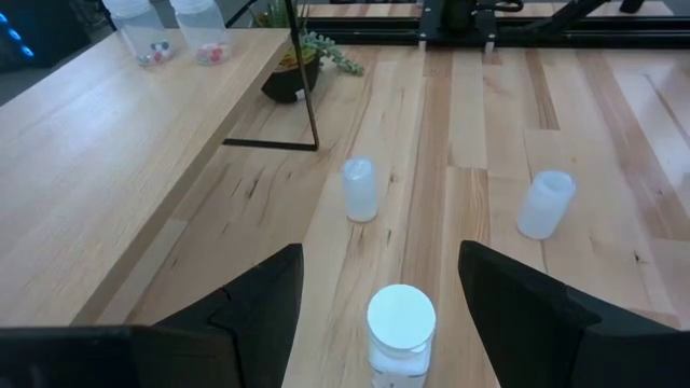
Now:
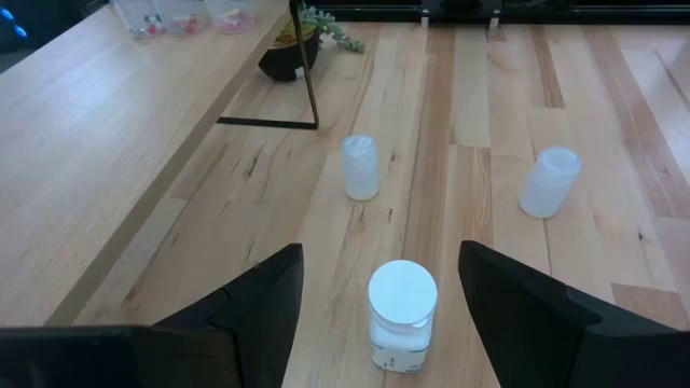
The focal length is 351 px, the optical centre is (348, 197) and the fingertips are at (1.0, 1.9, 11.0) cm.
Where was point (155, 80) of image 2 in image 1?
[161, 106]
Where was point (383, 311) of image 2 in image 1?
[382, 336]
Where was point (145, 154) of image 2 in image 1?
[150, 180]
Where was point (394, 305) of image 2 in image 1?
[392, 330]
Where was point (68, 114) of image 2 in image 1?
[75, 141]
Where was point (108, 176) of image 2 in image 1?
[115, 201]
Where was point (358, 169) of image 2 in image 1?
[357, 191]
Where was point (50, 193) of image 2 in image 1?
[57, 219]
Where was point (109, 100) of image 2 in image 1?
[116, 126]
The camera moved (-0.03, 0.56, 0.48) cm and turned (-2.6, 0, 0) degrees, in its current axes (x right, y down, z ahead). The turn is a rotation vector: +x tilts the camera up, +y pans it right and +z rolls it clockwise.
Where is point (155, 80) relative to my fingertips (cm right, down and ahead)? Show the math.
In image 1: (161, 106)
Lens distortion: small
Without the rotation = (161, 106) rotated by (2.6, 0, 0) degrees = (159, 89)
Shift in y = 89 - 80 = 9 px, too small to triangulate
Estimated depth: about 24.8 cm
Right of the camera: about -13.8 cm
Down from the camera: about -8.4 cm
From the fingertips = (right, down, depth) - fingertips = (-13.8, -8.4, 24.8) - (1.0, 1.9, 11.0) = (-14.8, -10.3, 13.8) cm
Between the fingers? no
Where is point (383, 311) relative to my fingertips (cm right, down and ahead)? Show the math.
In image 1: (382, 336)
Lens distortion: small
Without the rotation = (382, 336) rotated by (2.6, 0, 0) degrees = (381, 318)
Shift in y = 318 - 311 = 7 px, too small to triangulate
Estimated depth: about 19.3 cm
Right of the camera = (x - centre x) * depth / focal length = (383 - 348) * 19.3 / 351 = 1.9 cm
Down from the camera = (y - centre y) * depth / focal length = (311 - 197) * 19.3 / 351 = 6.3 cm
From the fingertips = (right, down, depth) - fingertips = (1.9, 6.3, 19.3) - (1.0, 1.9, 11.0) = (0.9, 4.4, 8.3) cm
Between the fingers? no
